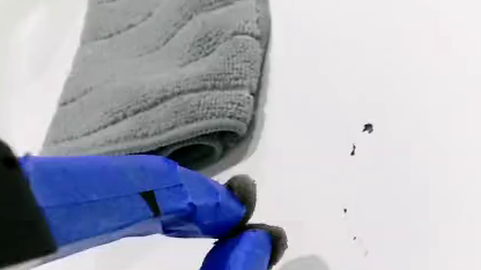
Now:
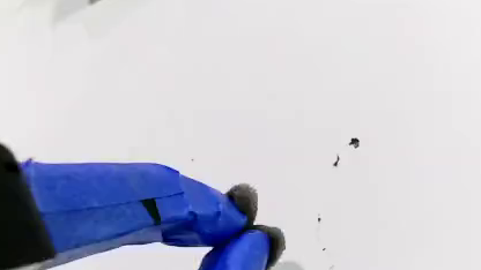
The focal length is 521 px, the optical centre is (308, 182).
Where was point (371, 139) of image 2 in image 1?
[387, 124]
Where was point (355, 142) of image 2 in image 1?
[369, 128]
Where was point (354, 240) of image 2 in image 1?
[376, 225]
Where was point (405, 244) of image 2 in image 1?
[429, 221]
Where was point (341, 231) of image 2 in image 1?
[363, 218]
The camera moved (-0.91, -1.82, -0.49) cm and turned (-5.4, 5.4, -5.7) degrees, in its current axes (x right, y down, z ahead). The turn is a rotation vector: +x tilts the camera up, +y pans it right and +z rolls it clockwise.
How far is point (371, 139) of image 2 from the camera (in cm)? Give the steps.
Same point in image 1: (387, 124)
Lens distortion: small
With the camera's turn undone = (387, 124) rotated by (5.4, -5.4, 5.7) degrees = (346, 80)
Parallax in y = 80 - 139 = -59 px
Pixels from centre = 80 - 182 = -102 px
Depth = (focal length * move down - pixels from centre * move ahead) / parallax = (521 * (-1.82) - (-102) * (-0.49)) / (-59) = (-948.22 - 49.98) / (-59) = -998.2 / (-59) = 16.9 cm
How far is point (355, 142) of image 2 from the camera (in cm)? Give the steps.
Same point in image 1: (369, 128)
Lens distortion: small
With the camera's turn undone = (369, 128) rotated by (5.4, -5.4, 5.7) degrees = (328, 82)
Parallax in y = 82 - 142 = -60 px
Pixels from centre = 82 - 182 = -100 px
Depth = (focal length * move down - pixels from centre * move ahead) / parallax = (521 * (-1.82) - (-100) * (-0.49)) / (-60) = (-948.22 - 49) / (-60) = -997.22 / (-60) = 16.6 cm
